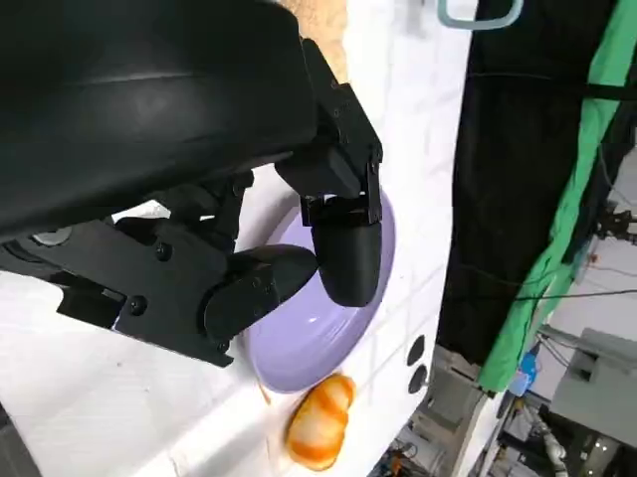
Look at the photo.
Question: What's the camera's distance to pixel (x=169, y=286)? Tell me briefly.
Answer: Estimated at 89 mm.

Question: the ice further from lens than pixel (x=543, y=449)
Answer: I can't spot any ice.

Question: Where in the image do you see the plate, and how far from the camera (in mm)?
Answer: (x=310, y=343), 383 mm

